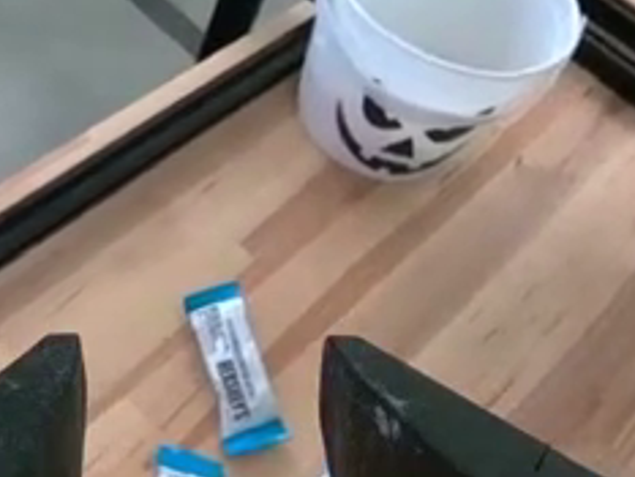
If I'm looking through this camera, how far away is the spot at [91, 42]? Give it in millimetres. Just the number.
1739
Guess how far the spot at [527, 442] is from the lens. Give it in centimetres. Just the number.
8.2
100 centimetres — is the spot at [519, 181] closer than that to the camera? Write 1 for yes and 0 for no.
1
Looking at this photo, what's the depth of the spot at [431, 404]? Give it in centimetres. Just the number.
8.8
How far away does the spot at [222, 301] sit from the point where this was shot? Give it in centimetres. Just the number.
46.9
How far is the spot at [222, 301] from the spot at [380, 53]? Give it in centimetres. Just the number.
15.8
